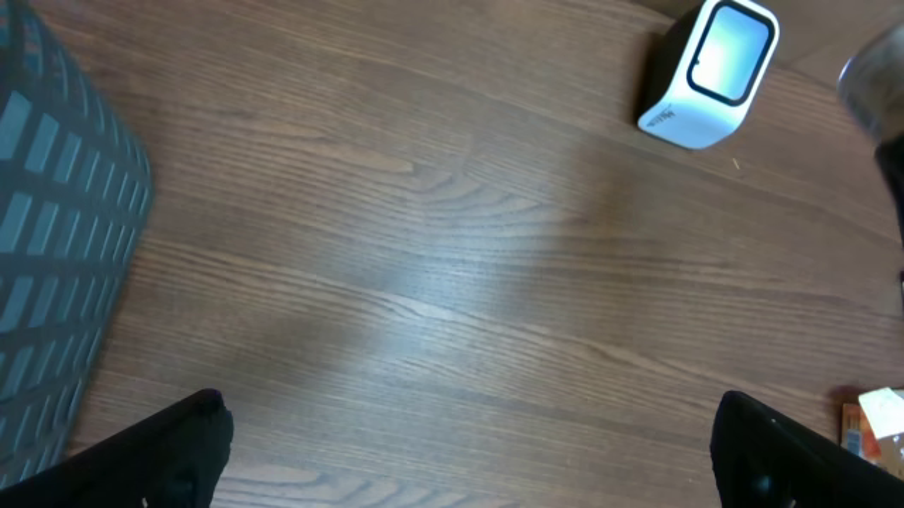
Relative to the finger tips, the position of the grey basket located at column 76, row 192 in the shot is higher.
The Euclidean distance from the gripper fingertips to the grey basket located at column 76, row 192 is 250 mm.
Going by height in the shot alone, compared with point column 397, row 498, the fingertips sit higher.
